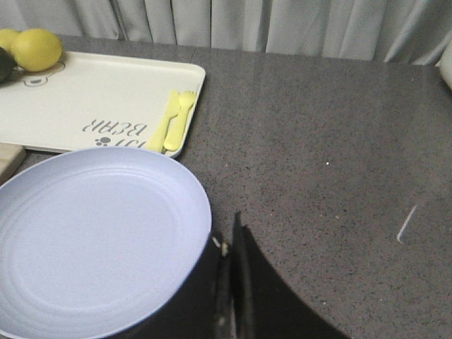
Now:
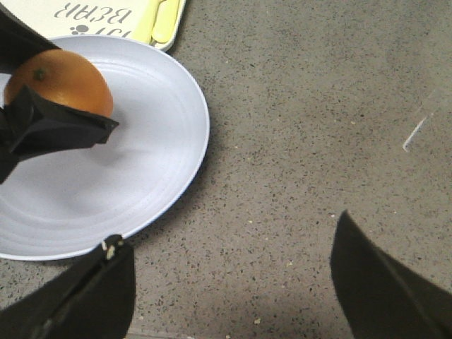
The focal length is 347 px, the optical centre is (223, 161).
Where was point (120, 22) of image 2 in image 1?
[137, 134]
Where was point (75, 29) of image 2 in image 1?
[99, 140]
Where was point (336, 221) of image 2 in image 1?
[327, 308]
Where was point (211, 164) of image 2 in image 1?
hidden
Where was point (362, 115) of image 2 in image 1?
[345, 210]
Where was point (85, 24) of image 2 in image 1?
[107, 136]
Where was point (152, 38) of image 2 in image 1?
[164, 147]
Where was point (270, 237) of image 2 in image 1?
hidden
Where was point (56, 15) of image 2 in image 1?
[84, 130]
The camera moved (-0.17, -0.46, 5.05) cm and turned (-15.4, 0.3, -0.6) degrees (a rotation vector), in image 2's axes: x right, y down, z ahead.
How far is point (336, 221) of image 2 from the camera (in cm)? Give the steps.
Same point in image 1: (327, 308)
Lens distortion: small
Without the rotation = (327, 308) rotated by (15.4, -0.3, 0.6) degrees = (317, 208)
Parallax in x = 317 - 336 = -19 px
Pixels from centre = 317 - 223 = 94 px
Depth = (focal length · move right - pixels from centre · move ahead) / parallax = (347 · (-0.17) - 94 · 5.05) / (-19) = (-58.99 - 474.7) / (-19) = -533.69 / (-19) = 28.1 cm
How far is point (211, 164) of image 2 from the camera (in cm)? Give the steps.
Same point in image 1: hidden, so can't triangulate
Depth by eye ≈ 30.8 cm
